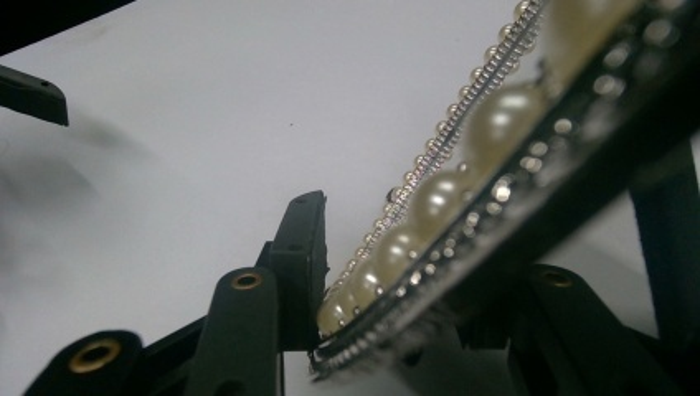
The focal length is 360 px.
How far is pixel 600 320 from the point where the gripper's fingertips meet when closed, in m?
0.07

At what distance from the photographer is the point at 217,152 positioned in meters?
0.21

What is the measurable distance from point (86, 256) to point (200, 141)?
0.09 m

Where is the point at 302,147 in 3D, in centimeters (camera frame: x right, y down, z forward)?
(-2.7, -2.9, 20.8)

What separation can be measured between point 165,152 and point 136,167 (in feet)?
0.06

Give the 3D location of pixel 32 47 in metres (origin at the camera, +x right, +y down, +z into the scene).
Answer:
(-0.306, -0.146, 0.345)

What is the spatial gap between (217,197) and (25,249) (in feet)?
0.33

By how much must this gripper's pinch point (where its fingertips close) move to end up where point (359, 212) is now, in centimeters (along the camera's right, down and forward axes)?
(-0.4, 0.0, 6.1)

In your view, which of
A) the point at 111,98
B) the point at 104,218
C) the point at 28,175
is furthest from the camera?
the point at 111,98

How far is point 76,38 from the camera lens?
1.138ft

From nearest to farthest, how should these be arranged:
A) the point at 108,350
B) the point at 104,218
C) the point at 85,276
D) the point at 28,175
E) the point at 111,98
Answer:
the point at 108,350 < the point at 85,276 < the point at 104,218 < the point at 28,175 < the point at 111,98

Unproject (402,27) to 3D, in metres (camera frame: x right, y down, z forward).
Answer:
(0.043, -0.138, 0.290)

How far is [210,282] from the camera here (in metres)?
0.16

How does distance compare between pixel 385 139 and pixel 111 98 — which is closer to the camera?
pixel 385 139

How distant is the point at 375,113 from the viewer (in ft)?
0.73

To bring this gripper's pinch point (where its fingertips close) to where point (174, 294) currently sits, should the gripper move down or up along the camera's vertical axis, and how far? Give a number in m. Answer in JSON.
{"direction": "down", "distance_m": 0.036}

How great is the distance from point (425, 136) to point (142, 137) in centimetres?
18.1

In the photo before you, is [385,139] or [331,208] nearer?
[331,208]

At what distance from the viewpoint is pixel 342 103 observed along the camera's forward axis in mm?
232

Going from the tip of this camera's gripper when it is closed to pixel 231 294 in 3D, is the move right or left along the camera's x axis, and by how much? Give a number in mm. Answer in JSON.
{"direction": "left", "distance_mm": 30}

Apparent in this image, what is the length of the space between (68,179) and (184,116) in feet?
0.26

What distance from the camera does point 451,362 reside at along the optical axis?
126 mm

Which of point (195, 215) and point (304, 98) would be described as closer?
point (195, 215)

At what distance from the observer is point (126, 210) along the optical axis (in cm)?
19.3

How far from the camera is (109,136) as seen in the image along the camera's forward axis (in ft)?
0.78

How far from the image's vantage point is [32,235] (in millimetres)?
189

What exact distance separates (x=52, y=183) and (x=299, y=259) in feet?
0.72
